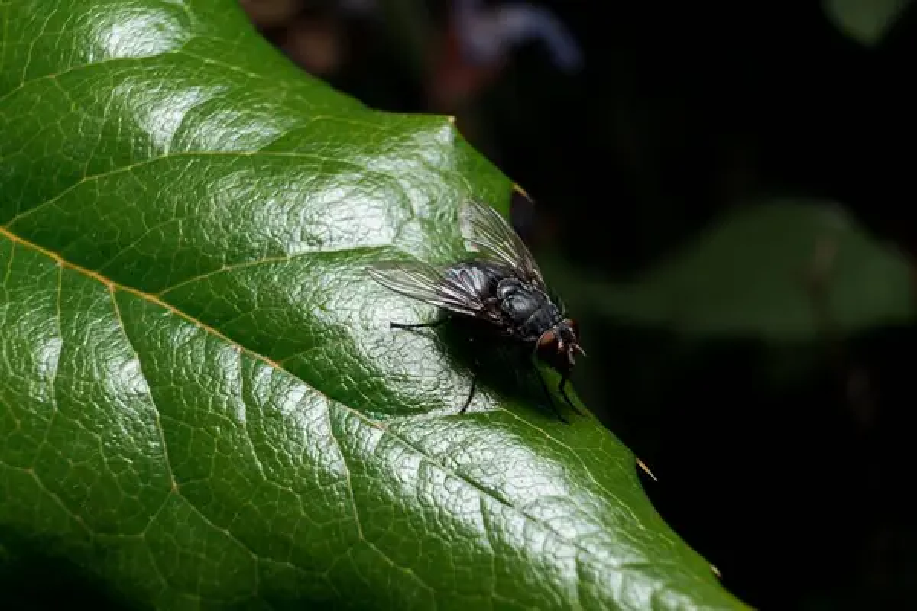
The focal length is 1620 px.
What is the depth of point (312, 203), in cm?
6.8
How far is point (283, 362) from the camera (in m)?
0.064
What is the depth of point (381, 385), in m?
0.064
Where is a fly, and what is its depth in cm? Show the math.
Pixel: (492, 294)
Edges: (385, 261), (584, 355)
Apparent span = √((584 - 385)² + (355 - 261)²) = 220 px
Actual span ≈ 1.0 cm
Depth = focal length × actual span / apparent span = 1620 × 1.0 / 220 = 7.4 cm
